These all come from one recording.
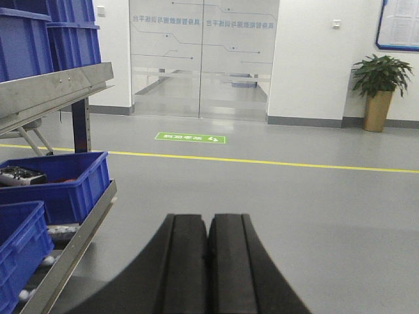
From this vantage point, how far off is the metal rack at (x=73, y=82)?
Depth: 3.3 feet.

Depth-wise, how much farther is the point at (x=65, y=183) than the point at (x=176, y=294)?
Close to 3.4 feet.

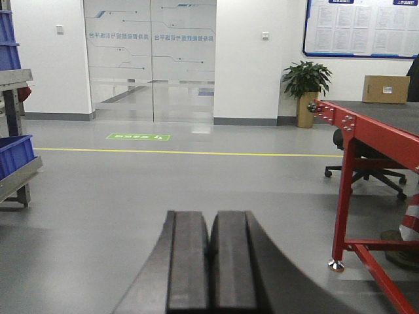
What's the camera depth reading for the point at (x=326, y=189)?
8.4 feet, roughly.

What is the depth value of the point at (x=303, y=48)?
About 15.6 feet from the camera.

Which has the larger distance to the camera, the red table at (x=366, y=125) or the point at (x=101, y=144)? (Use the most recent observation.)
The farther one is the point at (x=101, y=144).

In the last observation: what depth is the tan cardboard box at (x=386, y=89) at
Somewhere near 6.0 feet.

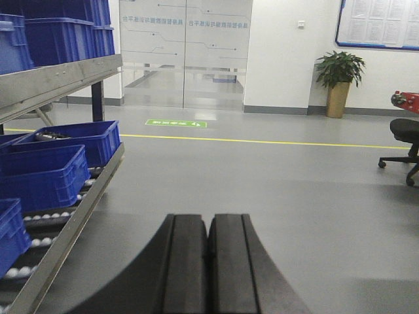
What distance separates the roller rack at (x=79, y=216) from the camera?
I'd say 4.0 feet.

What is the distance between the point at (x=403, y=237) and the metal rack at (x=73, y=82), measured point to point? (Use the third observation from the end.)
Around 6.2 feet, point to point.

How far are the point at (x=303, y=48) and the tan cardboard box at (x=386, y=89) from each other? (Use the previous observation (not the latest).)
Approximately 10.4 feet.

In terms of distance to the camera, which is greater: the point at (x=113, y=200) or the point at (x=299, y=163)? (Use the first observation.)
The point at (x=299, y=163), it's more distant.

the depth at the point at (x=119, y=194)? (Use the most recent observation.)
7.0 feet.

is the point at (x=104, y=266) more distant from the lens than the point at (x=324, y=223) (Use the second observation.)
No

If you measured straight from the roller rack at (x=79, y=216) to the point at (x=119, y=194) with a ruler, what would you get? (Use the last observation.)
It's about 3.1 feet.

